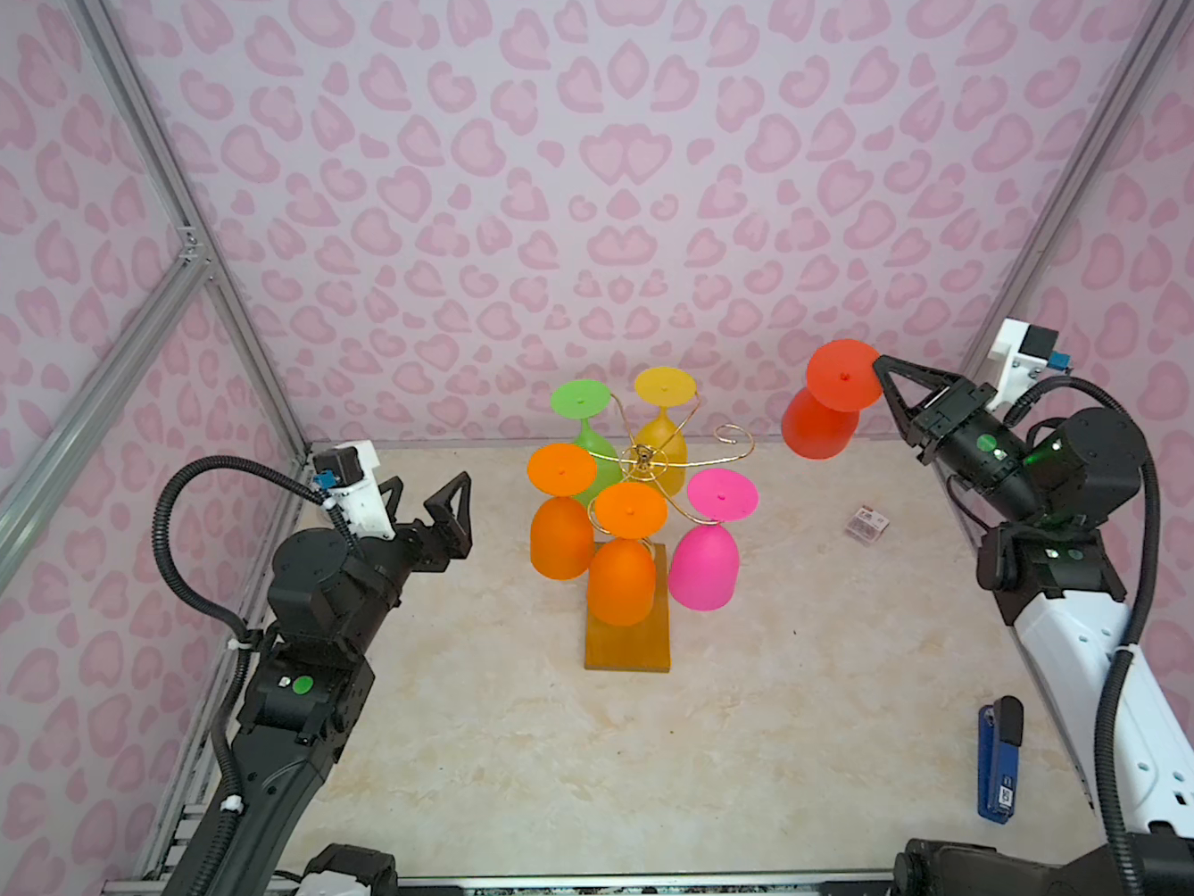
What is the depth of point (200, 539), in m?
0.98
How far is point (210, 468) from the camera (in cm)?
49.1
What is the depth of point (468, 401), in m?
1.20
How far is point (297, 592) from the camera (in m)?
0.49
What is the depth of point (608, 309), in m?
1.06
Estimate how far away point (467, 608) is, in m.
1.02
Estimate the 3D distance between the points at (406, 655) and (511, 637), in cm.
15.3
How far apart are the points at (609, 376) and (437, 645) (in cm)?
53.0
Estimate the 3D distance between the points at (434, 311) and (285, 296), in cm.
22.6
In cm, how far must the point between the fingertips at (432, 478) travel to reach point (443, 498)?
9.0
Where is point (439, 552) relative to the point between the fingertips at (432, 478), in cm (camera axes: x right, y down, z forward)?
2.1, 7.3, -6.4
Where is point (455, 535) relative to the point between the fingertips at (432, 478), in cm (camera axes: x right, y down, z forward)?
3.9, 5.5, -7.5
